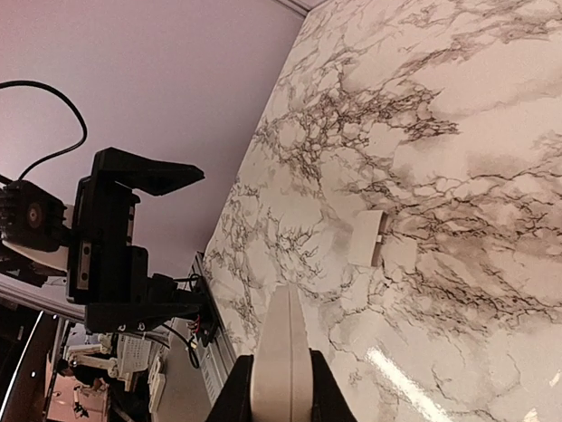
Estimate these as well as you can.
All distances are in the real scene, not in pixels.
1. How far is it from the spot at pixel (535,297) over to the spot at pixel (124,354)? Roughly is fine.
About 46 inches
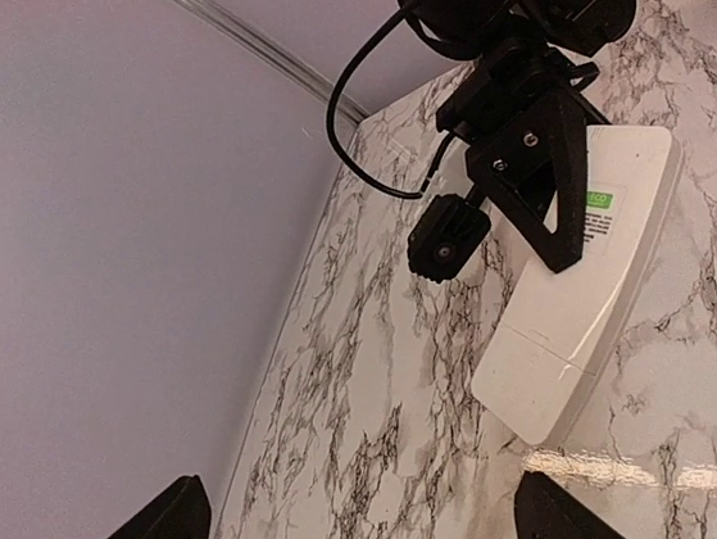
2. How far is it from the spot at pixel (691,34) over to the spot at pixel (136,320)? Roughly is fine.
About 32 inches
